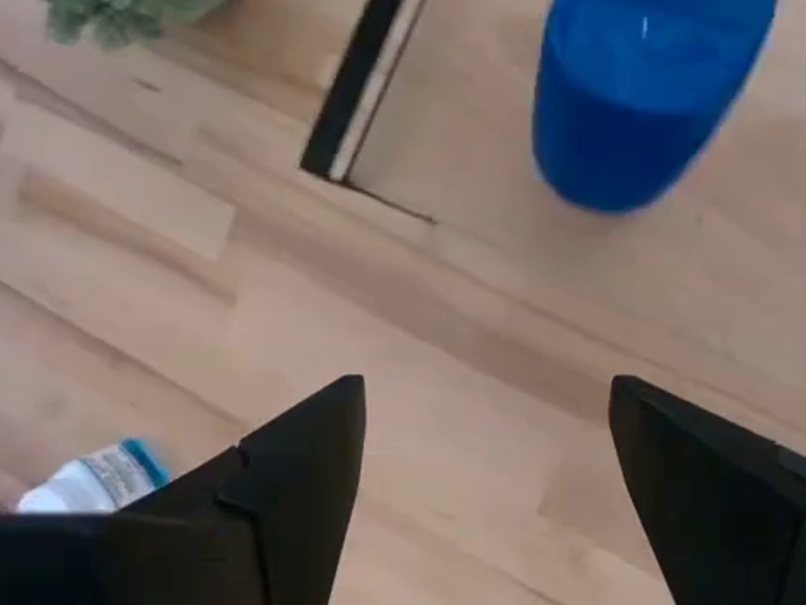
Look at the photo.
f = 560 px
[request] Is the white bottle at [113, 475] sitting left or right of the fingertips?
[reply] Horizontally, the white bottle at [113, 475] is offset from the gripper to the left.
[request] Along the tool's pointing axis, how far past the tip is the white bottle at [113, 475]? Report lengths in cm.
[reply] The white bottle at [113, 475] lies ahead of the gripper tips, along the gripper axis, by 20.4 centimeters.
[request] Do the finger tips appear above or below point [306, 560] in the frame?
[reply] The finger tips appear above point [306, 560] in the frame.
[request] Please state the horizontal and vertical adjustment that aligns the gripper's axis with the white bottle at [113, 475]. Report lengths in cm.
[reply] The in-plane displacement from the gripper axis to the white bottle at [113, 475] amounts to 22.8 centimeters to the left and 18.1 centimeters down.
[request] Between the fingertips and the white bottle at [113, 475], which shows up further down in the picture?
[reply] In the picture, the white bottle at [113, 475] appears further down.
